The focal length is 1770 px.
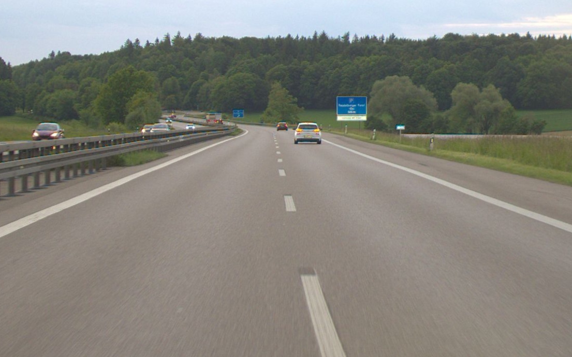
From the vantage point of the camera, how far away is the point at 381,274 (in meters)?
17.0

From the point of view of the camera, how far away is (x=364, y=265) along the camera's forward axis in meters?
18.1

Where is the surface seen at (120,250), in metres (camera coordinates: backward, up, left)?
(-19.78, -0.79, 1.84)

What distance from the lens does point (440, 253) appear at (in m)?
19.5

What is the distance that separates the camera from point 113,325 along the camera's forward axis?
41.8ft

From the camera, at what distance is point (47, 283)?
15.8 meters

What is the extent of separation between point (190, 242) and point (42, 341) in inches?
362

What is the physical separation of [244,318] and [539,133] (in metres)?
57.0

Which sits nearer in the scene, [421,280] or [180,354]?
[180,354]

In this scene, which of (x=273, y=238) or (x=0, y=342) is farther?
(x=273, y=238)

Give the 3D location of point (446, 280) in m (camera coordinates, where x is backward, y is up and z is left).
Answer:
(-16.45, -0.95, -1.50)

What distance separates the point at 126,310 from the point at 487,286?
3.70m

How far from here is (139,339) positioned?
11994mm

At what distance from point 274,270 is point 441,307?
344 cm

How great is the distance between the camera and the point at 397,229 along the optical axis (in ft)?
77.8

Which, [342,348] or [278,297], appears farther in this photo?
[278,297]

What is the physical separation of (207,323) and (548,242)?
9554mm

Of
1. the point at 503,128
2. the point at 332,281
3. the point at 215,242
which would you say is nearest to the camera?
the point at 332,281

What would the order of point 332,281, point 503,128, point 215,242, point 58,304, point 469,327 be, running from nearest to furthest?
point 469,327
point 58,304
point 332,281
point 215,242
point 503,128

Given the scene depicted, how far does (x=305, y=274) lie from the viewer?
55.7 ft

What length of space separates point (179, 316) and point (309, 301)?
5.10 feet

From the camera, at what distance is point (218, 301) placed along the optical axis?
47.4 ft

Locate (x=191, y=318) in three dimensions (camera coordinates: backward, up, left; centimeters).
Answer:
(-1325, -104, 71)
